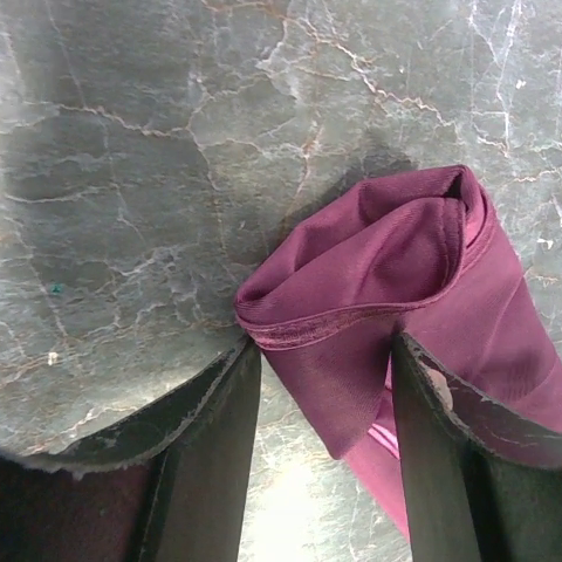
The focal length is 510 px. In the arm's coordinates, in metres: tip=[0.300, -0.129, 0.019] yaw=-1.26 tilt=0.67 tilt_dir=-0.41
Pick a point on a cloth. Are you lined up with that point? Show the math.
Cloth: at (396, 262)
Where the gripper would land if lowered straight down: (323, 345)
Gap right in the image ≈ 0.024 m
Gap up in the image ≈ 0.022 m
Image right, in the arm's axes = (cos(yaw), sin(yaw)) = (cos(-1.26), sin(-1.26)) = (0.306, -0.952)
Image up, in the arm's axes = (-sin(yaw), cos(yaw)) = (0.952, 0.306)
Move = gap right × image right + gap up × image up = 0.024 × (0.306, -0.952) + 0.022 × (0.952, 0.306) = (0.028, -0.016) m
Goal = tip + move = (0.300, -0.129) + (0.028, -0.016) = (0.328, -0.145) m
Distance to move = √(0.028² + (-0.016)²) = 0.032 m
Lined up (within 0.02 m)? 0.032 ≥ 0.02, so no
